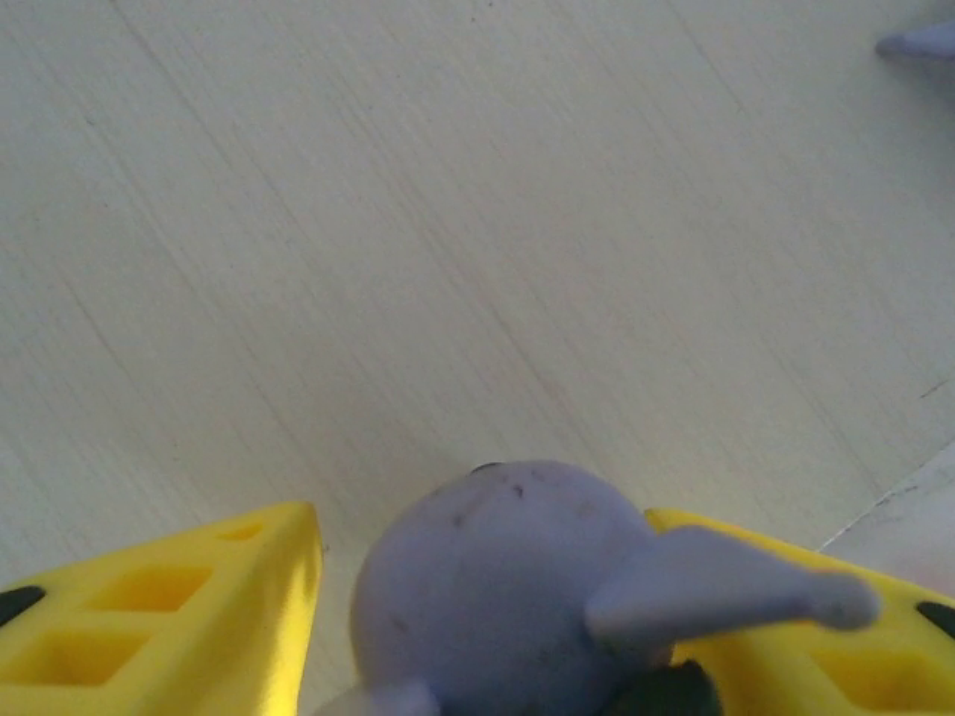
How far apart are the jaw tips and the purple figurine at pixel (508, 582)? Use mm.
32 mm away.

